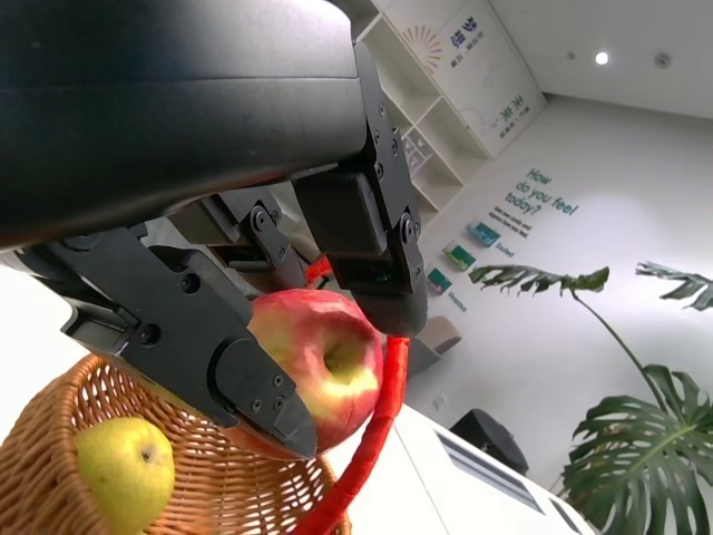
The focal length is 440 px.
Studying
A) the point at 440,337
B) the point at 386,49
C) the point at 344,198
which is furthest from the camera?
the point at 386,49

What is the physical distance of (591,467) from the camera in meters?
1.30

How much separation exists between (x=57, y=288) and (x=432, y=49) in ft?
12.88

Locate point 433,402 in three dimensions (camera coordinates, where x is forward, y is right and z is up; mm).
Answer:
(3142, 510, -964)

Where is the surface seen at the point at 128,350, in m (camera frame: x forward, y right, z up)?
(0.081, -0.043, -0.015)

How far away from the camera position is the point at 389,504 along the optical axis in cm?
49.6

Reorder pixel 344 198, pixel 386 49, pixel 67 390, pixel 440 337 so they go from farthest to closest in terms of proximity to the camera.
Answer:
pixel 386 49 → pixel 440 337 → pixel 67 390 → pixel 344 198

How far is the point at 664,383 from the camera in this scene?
4.667 ft

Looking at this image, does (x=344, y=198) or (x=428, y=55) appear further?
(x=428, y=55)

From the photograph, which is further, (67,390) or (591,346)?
(591,346)

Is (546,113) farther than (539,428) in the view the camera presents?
Yes

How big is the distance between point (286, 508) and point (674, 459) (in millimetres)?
1383

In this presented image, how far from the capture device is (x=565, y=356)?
8.948ft

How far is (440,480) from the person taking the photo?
25.74 inches

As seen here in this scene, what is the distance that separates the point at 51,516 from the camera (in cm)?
16.5

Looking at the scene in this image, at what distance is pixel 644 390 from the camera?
2.37m

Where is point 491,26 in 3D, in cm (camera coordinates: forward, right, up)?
(358.7, 106.0, 197.8)

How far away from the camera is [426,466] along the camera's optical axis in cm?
66.2

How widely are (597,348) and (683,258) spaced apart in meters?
0.72

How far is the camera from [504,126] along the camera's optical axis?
13.101ft

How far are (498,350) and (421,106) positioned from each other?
223.3 cm

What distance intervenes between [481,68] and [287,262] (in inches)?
159.53

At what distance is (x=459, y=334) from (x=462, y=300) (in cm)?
42.2
